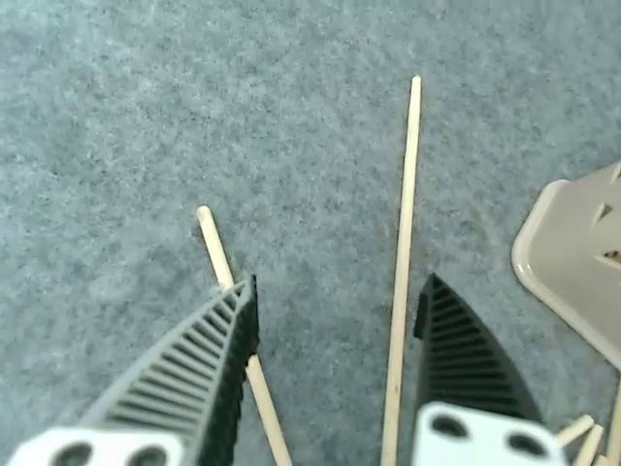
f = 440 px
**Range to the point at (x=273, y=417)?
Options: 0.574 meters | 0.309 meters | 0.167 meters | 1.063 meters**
0.167 meters

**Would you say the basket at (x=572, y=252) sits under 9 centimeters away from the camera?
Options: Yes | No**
No

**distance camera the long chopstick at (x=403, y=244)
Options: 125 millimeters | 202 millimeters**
202 millimeters

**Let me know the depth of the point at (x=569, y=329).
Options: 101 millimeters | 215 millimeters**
215 millimeters

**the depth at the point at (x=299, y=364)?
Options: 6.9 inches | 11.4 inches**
6.9 inches

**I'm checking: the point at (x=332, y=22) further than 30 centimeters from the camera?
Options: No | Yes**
No

